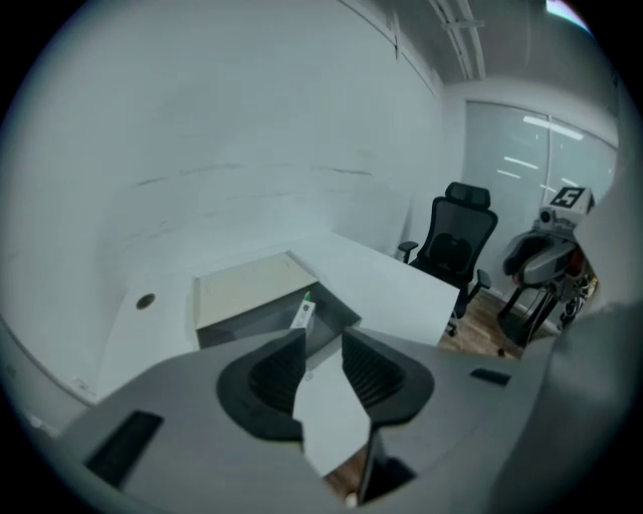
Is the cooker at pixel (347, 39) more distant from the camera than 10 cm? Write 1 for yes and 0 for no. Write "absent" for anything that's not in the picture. absent
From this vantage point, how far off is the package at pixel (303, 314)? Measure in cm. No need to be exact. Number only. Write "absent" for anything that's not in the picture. 21
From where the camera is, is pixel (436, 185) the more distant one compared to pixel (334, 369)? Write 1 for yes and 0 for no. 1
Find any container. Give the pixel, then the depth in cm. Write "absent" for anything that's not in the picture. (248, 290), 24 cm
